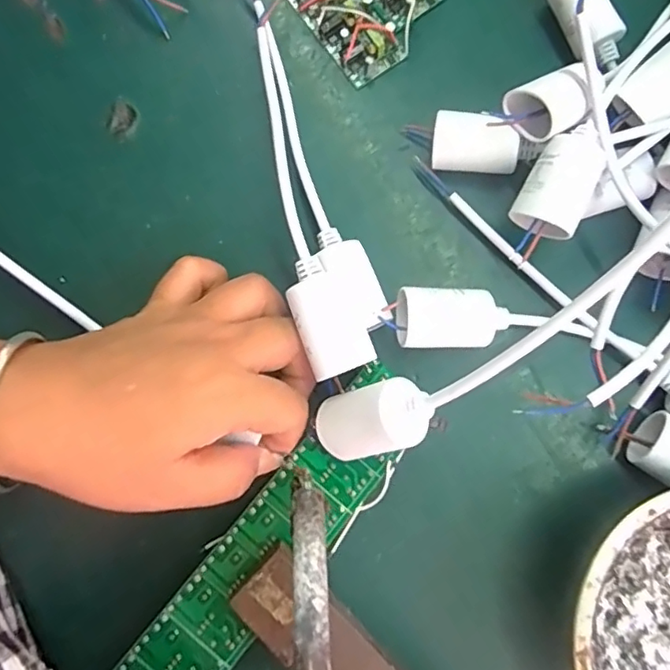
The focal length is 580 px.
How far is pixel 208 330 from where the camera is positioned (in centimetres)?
25.0

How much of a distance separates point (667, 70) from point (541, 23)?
0.09 metres

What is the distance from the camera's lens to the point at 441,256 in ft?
0.97

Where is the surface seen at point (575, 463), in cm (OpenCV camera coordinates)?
(11.9, 6.3, 28.5)

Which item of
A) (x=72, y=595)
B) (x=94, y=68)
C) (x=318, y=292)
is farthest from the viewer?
(x=94, y=68)

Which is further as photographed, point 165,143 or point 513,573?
point 165,143

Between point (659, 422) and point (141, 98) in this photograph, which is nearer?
point (659, 422)

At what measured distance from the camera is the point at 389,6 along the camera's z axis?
0.30 m

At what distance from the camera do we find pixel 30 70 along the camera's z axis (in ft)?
1.05

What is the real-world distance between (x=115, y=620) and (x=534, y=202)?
0.27 metres

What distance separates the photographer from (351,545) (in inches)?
11.20

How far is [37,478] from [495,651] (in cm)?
20.8

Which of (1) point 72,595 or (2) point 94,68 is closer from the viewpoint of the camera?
(1) point 72,595

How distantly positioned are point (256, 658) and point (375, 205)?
22.5 cm

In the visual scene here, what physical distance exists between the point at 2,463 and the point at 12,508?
0.09m

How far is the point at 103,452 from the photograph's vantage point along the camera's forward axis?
21.6cm

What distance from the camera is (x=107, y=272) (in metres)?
0.30

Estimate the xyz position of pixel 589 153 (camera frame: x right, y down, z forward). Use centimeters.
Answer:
(12.0, -8.5, 25.6)

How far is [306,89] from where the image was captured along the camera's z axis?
30.6 centimetres

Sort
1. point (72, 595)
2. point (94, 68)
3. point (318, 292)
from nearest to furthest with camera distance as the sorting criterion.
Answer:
point (318, 292), point (72, 595), point (94, 68)

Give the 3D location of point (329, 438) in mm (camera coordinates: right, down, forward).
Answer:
(-2, 43, 252)

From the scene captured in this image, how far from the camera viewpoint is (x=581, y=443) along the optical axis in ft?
0.94

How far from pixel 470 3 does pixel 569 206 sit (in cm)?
15.7
